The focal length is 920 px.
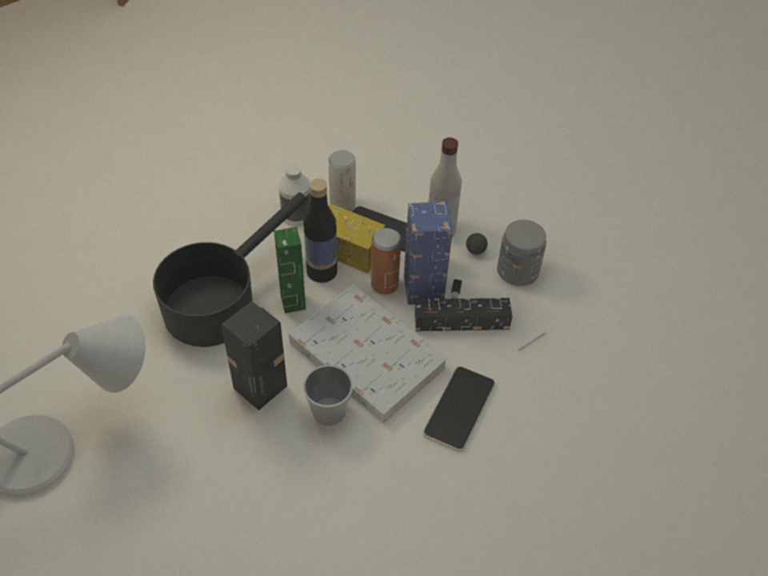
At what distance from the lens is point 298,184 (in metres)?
1.753

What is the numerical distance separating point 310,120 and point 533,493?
980 millimetres

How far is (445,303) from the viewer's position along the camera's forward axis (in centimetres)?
165.8

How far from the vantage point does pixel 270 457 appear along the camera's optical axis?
4.925 feet

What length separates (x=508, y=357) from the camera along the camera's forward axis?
1.638 meters

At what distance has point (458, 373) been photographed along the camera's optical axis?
160.4 cm

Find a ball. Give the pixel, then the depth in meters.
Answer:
[477,243], 1.757 meters

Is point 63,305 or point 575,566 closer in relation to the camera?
point 575,566

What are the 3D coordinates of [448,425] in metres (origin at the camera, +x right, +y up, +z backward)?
(0.108, -0.230, -1.538)

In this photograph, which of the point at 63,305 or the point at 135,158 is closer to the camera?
the point at 63,305

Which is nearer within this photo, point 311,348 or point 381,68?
point 311,348

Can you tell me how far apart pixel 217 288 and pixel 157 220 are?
0.224m

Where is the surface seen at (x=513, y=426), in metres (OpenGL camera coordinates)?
(0.218, -0.233, -1.549)

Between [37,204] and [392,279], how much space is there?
2.454ft

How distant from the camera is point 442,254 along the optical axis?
1.602 meters

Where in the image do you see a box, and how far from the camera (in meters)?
(255, 354), 1.439 meters

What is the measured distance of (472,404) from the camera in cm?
156.4

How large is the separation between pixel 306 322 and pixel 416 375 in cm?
22.4

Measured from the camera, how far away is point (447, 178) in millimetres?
1688
